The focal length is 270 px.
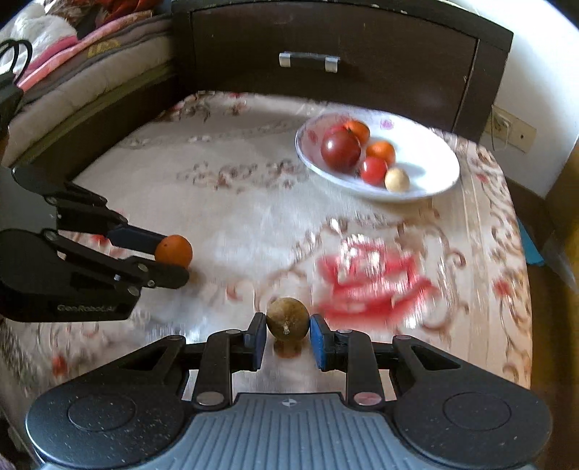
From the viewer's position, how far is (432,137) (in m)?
0.278

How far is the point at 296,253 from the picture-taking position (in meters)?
0.220

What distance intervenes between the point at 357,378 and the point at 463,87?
0.394 meters

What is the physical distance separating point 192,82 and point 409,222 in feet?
1.533

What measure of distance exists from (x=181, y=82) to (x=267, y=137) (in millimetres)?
280

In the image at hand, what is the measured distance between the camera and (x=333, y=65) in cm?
30.6

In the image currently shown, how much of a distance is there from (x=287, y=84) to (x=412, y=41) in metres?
0.209

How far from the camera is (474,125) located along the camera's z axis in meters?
0.288

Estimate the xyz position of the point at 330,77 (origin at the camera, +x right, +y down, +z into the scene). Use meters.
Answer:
(0.059, -0.265, 0.336)

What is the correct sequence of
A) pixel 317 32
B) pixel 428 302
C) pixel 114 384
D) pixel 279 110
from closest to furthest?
1. pixel 114 384
2. pixel 428 302
3. pixel 317 32
4. pixel 279 110

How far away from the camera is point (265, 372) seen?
0.161 m

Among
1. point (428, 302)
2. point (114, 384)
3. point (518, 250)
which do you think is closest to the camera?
point (114, 384)

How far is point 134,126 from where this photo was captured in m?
0.386

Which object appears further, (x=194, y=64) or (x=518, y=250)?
(x=194, y=64)

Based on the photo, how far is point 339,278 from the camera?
0.668 feet

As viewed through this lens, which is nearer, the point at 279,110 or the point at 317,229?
the point at 317,229

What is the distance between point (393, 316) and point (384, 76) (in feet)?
1.072

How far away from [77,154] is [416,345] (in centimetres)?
47.9

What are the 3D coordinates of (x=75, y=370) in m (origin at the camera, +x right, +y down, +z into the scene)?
(-0.175, 0.094, 0.149)

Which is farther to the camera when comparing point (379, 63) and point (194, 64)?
point (194, 64)

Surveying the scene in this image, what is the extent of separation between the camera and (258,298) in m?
0.195

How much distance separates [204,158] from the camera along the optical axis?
310 millimetres

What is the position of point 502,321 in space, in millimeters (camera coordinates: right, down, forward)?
(174, 55, 165)
